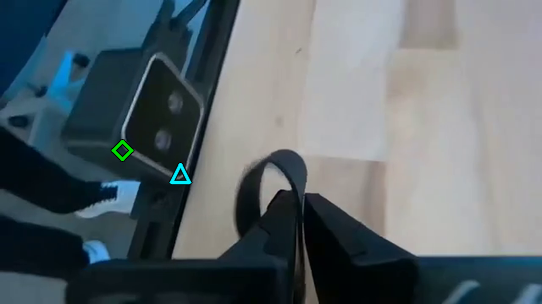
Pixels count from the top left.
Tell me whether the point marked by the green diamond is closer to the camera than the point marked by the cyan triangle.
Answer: yes
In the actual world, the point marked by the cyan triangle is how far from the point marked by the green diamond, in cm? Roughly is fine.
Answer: Just about 3 cm.
